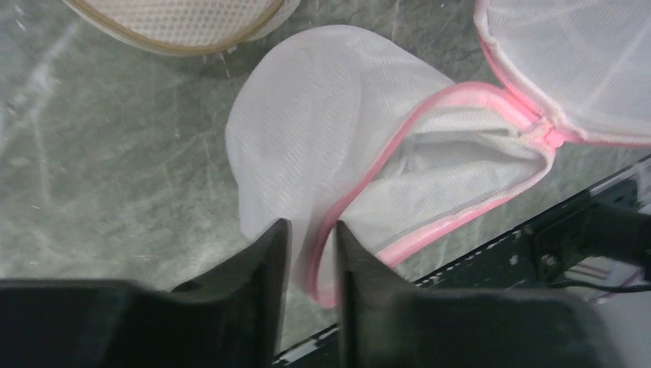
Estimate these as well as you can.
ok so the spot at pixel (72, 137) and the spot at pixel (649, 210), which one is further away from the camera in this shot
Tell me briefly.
It's the spot at pixel (649, 210).
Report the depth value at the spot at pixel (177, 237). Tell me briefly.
It's 251mm away.
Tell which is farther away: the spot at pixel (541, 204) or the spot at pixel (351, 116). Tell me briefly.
The spot at pixel (541, 204) is more distant.
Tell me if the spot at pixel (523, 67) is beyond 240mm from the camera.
no
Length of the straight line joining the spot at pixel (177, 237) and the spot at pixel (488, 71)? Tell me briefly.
It comes to 333mm.
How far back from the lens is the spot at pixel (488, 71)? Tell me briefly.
About 338mm from the camera.
